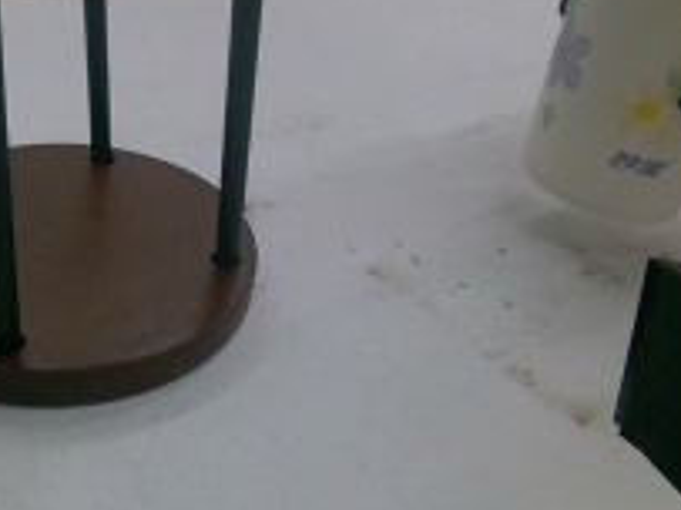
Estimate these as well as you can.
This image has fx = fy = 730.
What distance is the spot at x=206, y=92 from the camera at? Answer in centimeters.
31.4 centimeters
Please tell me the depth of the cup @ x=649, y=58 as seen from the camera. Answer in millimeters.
220 millimeters
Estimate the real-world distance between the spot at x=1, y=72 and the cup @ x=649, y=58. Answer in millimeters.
176 millimeters
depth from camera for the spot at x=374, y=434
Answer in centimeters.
17.1 centimeters
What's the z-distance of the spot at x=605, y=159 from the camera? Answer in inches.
9.4 inches
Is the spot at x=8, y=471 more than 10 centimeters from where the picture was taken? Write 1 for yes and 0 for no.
1
